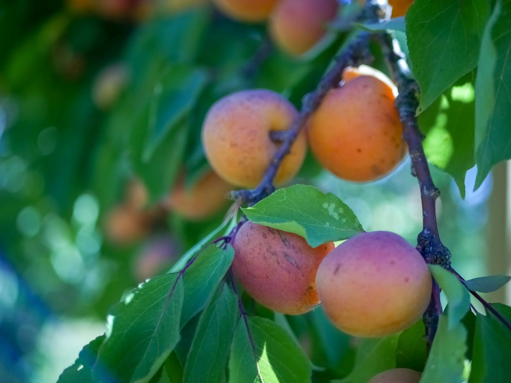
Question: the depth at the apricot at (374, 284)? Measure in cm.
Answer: 28.7 cm

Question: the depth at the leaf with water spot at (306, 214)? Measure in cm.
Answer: 31.9 cm

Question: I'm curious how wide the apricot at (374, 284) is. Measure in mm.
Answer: 45 mm

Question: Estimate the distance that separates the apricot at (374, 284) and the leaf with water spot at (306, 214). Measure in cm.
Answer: 4.8 cm

